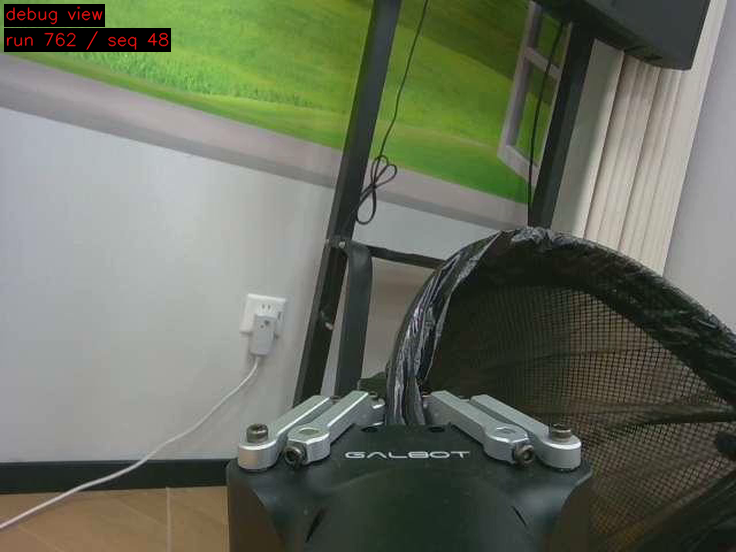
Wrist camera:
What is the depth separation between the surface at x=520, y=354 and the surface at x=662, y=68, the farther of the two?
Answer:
About 34.3 inches.
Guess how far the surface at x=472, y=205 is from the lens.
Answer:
About 45.5 inches.
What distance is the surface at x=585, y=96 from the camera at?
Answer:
About 45.9 inches.
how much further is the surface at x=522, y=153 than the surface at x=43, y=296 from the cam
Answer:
About 14.9 inches.
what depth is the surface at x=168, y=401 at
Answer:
About 36.7 inches.
